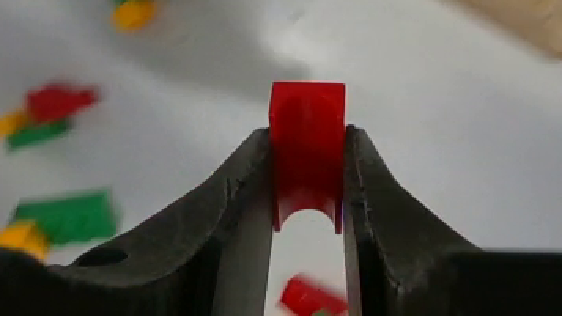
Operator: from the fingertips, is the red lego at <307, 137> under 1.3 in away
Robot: Yes.
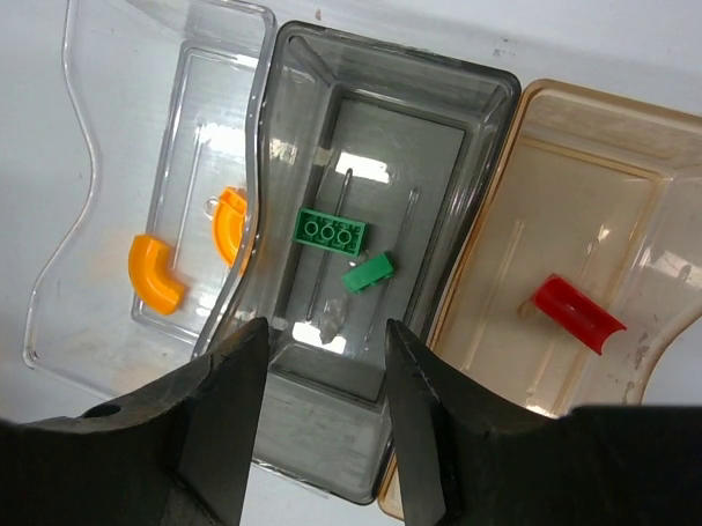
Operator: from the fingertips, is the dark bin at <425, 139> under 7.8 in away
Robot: Yes.
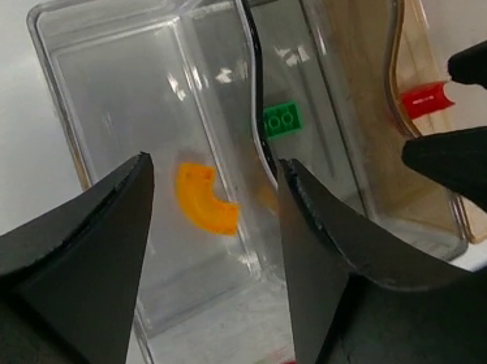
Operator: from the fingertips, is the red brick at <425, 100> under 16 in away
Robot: Yes.
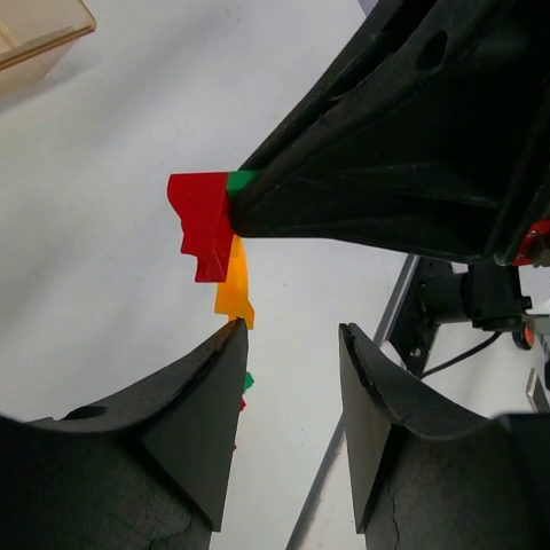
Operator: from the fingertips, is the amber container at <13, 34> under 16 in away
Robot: Yes.
